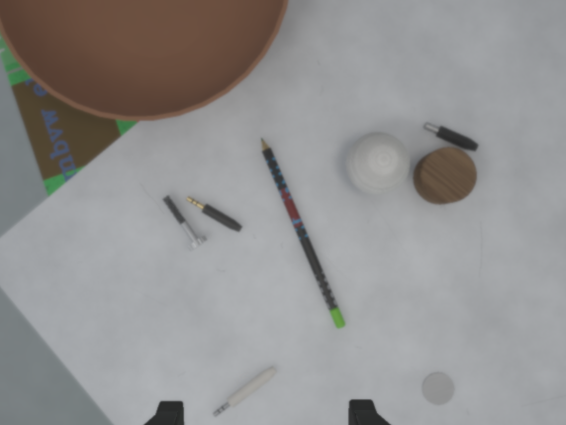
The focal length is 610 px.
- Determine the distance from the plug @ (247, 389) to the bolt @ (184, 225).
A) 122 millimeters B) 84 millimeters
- A
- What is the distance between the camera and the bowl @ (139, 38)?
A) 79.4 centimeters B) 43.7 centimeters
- B
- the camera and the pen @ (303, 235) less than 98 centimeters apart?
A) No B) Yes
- B
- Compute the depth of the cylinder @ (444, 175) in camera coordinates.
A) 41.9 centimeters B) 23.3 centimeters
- A
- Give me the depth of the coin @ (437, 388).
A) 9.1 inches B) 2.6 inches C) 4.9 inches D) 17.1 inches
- D
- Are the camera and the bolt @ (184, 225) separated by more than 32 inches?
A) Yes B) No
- B
